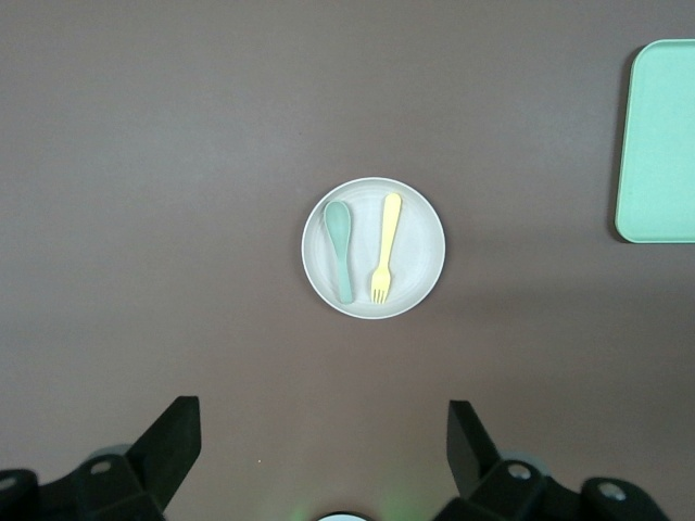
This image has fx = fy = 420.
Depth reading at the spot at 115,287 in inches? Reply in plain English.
I'd say 24.3 inches.
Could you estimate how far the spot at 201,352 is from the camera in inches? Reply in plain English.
Approximately 24.9 inches.
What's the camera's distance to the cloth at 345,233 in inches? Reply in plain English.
No cloth in view, so I can't say.
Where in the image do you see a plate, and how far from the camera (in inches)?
418,246, 23.5 inches
